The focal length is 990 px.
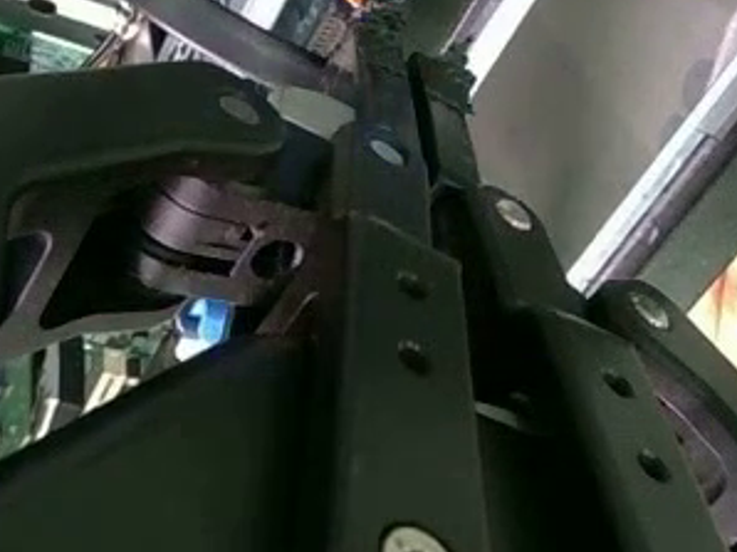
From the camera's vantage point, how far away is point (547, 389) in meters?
0.095

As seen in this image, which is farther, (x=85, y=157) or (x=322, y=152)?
(x=322, y=152)

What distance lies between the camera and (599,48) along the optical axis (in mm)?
239

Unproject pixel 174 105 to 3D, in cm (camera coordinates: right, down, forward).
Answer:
(-2.1, -1.8, 10.4)

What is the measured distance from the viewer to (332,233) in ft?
0.331

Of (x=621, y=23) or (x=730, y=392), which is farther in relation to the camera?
(x=621, y=23)

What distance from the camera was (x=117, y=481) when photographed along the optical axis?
0.232 feet

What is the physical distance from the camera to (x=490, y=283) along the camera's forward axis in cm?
11.1

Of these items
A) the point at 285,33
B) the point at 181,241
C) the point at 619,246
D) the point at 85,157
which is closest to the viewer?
the point at 85,157

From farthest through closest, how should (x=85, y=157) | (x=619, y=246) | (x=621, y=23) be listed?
(x=621, y=23), (x=619, y=246), (x=85, y=157)

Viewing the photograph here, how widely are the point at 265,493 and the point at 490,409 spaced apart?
0.030 m

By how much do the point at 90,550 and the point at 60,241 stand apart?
39mm

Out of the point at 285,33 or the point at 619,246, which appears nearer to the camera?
the point at 285,33

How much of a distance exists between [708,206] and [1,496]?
0.154 m

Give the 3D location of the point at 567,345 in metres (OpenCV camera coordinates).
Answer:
(0.019, 0.007, 0.099)

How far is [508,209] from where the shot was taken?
12.9 cm

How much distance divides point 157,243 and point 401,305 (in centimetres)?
3.3

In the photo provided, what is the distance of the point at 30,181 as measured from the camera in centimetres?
8.4

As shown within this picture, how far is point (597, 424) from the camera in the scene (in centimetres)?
8.8

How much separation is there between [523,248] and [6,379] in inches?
10.92

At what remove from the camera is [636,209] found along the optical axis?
193 millimetres

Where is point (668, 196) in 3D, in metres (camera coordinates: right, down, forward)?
(0.057, -0.015, 0.191)

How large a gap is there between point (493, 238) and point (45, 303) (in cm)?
5.2
